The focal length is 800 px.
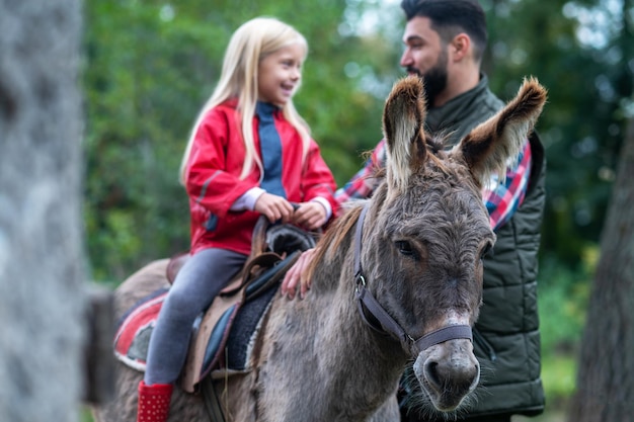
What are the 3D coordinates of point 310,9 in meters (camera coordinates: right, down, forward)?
(-0.09, -2.79, 11.08)

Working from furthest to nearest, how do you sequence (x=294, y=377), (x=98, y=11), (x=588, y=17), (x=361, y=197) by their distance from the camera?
(x=588, y=17), (x=98, y=11), (x=361, y=197), (x=294, y=377)

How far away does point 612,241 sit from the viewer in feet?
20.2

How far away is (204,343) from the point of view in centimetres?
368

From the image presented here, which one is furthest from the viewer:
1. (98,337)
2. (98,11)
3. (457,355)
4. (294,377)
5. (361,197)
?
(98,11)

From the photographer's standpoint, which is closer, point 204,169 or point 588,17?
point 204,169

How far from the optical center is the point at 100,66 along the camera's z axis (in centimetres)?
1169

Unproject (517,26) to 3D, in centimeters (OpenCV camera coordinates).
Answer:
(455, -419, 1822)

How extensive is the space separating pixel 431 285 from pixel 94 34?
974 cm

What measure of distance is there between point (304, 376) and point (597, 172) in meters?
16.3

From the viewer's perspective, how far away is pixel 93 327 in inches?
66.9

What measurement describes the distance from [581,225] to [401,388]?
16895mm

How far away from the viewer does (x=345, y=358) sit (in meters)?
3.20

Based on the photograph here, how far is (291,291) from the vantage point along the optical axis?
3.61m

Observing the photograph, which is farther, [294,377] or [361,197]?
[361,197]

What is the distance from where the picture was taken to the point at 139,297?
4738mm

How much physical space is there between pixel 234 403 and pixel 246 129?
136 centimetres

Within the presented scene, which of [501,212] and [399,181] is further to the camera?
[501,212]

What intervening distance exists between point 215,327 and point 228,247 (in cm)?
48

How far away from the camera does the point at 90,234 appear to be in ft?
38.7

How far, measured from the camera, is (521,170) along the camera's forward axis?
3.82m

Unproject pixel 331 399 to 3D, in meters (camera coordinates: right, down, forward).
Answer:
(0.06, 0.75, 3.20)

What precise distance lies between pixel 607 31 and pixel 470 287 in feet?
56.3
